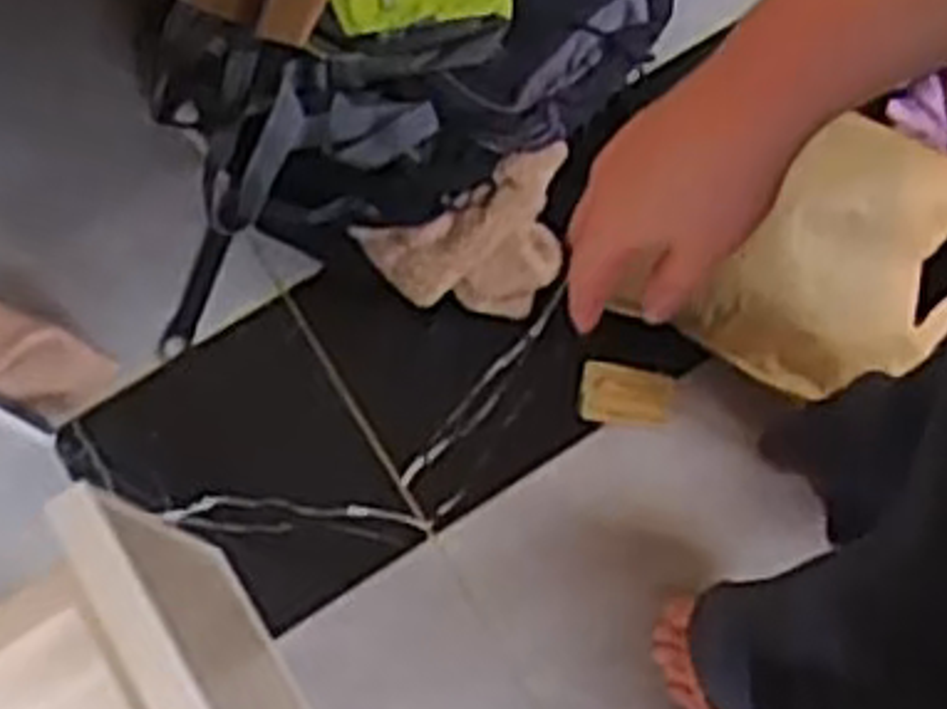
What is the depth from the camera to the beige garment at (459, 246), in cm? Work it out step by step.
Edges: (358, 248), (567, 147)
True size parallel to the image plane ≈ 23.4 cm
Size in the image = √((567 - 358)² + (248 - 147)²) = 232 px
Focal length ≈ 1490 px
Depth = focal length · true size / size in the image = 1490 · 23.4 / 232 = 150.3 cm
